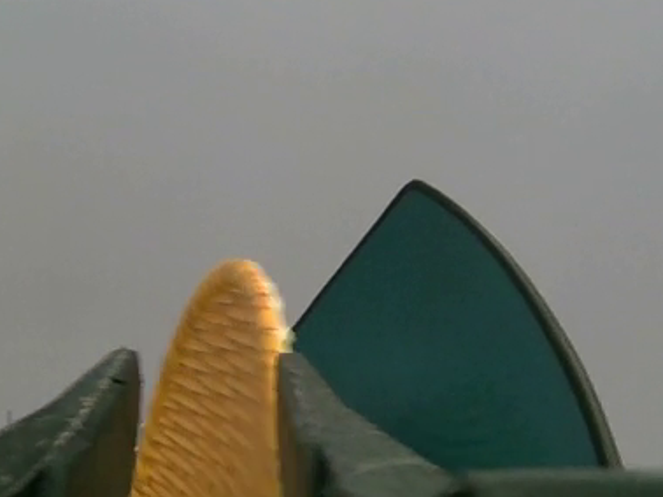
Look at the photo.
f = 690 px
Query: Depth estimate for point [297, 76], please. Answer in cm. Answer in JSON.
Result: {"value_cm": 43.2}
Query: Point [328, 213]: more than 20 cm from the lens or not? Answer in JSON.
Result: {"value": true}
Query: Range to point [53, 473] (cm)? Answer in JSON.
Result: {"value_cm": 7.8}
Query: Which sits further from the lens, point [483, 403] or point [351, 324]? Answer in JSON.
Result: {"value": "point [351, 324]"}
